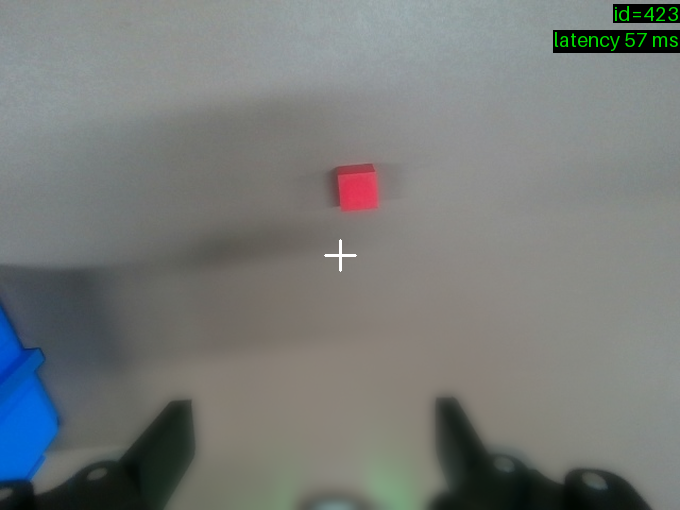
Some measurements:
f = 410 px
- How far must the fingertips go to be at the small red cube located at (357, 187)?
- 249 mm
